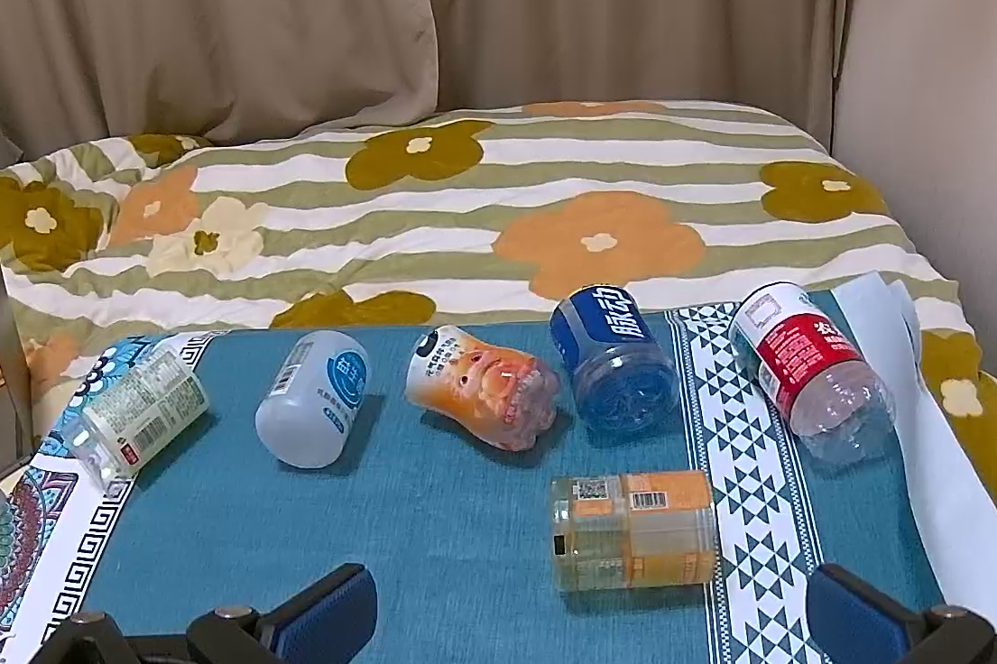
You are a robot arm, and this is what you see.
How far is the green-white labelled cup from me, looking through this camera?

0.396m

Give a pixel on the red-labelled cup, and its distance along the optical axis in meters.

816,363, 0.396m

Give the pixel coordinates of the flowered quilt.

486,200

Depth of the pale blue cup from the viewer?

0.392m

